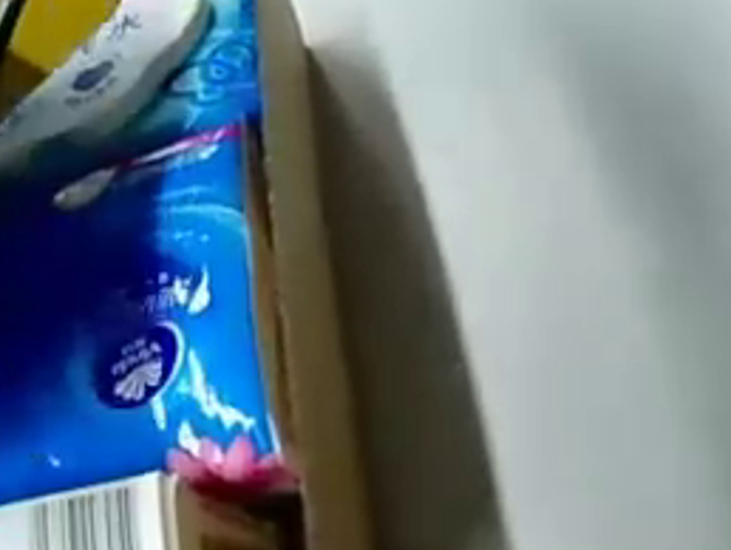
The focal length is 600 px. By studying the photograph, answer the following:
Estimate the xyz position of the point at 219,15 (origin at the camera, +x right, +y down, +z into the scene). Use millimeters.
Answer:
(-50, -95, 197)

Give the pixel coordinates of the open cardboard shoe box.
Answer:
(301, 239)

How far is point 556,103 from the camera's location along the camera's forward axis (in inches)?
8.64

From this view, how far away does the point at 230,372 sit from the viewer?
11.9 centimetres

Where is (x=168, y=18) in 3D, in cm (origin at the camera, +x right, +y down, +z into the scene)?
(-6.6, -9.2, 18.6)

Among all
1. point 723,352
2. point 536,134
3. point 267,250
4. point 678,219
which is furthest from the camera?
point 536,134

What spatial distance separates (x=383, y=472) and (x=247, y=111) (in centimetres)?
11.0

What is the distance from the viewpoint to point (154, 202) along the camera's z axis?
0.476 feet

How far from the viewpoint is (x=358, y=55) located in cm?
25.3

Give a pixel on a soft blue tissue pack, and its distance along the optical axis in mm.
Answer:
[86,338], 128 mm

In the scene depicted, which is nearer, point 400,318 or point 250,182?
point 250,182

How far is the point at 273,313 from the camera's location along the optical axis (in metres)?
0.129

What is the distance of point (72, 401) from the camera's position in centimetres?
12.1

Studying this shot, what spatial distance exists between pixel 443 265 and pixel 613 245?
2.22 inches

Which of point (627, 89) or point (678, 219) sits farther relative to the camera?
point (627, 89)

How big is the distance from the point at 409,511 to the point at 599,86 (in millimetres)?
179

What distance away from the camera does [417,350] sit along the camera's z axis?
177mm

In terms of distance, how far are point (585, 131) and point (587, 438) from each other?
0.116 m

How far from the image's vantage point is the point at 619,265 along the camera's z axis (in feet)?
0.590

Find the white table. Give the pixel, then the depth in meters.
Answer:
[670, 381], 0.158 meters
